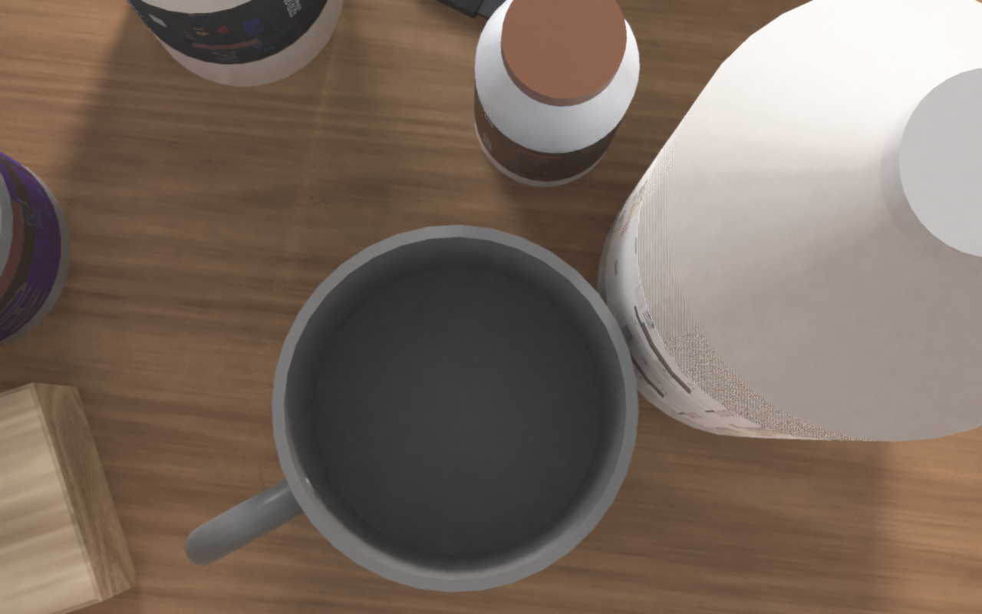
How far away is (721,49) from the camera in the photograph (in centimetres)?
65.4

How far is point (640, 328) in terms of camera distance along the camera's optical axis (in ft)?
1.73

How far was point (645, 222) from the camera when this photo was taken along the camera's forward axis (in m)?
0.47

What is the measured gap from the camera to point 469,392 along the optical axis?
25.34 inches

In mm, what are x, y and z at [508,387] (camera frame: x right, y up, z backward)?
(5, -24, -644)

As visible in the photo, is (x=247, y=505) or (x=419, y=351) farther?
(x=419, y=351)

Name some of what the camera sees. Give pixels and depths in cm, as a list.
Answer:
- bottle (552, 87): 51.8 cm

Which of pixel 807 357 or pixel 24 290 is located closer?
pixel 807 357

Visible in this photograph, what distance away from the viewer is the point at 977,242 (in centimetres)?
33.9

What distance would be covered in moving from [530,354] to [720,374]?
20.7cm

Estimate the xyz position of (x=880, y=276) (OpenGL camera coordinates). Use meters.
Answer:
(0.066, 0.005, -0.371)

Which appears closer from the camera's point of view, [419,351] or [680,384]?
[680,384]

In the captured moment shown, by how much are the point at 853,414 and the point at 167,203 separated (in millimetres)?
297

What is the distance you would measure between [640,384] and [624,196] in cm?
6.2

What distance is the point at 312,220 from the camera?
65.0 cm

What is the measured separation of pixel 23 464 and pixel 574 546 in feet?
0.50

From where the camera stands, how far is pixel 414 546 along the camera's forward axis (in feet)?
2.10

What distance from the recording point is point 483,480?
64.2 centimetres
